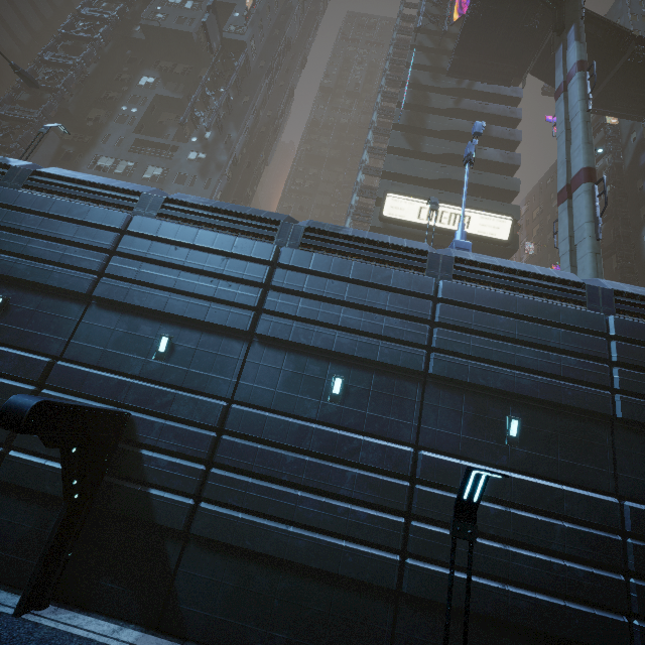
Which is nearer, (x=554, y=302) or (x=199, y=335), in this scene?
(x=199, y=335)

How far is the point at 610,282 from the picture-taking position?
42.2 feet

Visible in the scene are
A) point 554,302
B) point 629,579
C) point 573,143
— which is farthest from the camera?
point 573,143

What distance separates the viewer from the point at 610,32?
82.1 feet

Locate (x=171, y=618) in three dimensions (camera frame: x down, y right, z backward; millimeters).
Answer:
(7746, -3946, -8445)

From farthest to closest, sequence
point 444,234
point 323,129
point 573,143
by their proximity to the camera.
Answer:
point 323,129 → point 444,234 → point 573,143

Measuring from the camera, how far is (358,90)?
69562 millimetres

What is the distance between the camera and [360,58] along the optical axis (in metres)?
73.5

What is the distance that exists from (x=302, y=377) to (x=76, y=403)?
6.07m

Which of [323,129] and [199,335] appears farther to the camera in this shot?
[323,129]

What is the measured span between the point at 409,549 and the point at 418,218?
77.3ft

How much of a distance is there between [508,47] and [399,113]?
1032 centimetres

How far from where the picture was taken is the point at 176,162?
3194cm

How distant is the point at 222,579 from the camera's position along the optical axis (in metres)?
8.74

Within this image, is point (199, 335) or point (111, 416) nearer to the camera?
point (111, 416)

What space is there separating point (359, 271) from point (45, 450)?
37.3 ft

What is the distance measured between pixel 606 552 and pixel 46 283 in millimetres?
19445

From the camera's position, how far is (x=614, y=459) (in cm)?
1000

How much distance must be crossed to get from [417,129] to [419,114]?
5.64ft

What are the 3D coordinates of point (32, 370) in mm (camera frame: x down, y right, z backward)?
(1547, -9363, -10422)

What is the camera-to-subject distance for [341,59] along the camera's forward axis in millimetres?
73125

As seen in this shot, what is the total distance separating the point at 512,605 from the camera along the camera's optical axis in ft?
27.8

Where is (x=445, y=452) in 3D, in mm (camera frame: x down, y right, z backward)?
(4031, 3843, -10039)
